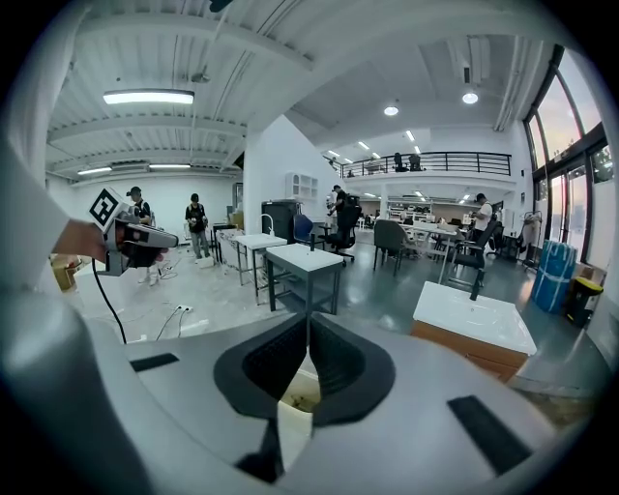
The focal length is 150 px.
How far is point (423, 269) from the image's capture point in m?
2.179

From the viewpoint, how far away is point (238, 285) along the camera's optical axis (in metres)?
2.176

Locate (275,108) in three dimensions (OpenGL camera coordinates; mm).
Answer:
(-508, 1933, -1624)

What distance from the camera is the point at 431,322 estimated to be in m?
0.458

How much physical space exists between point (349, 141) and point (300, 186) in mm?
4321

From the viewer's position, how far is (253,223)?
2.505 metres

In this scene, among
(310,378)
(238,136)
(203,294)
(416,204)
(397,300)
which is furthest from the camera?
(416,204)

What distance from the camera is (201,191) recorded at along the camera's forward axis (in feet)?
14.242

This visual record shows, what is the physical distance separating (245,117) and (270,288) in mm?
2930

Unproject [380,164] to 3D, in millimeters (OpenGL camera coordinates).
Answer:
(3203, 3633, -5891)

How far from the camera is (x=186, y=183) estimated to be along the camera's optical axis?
393.6 centimetres

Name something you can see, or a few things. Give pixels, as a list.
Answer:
- bin (295,401)

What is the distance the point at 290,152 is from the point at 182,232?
4.409 m

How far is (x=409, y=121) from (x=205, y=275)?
8.034 m

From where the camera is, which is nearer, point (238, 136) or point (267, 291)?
point (267, 291)

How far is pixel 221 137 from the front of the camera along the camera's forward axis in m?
2.626

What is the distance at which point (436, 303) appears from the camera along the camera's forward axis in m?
0.565

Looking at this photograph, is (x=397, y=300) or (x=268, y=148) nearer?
(x=397, y=300)
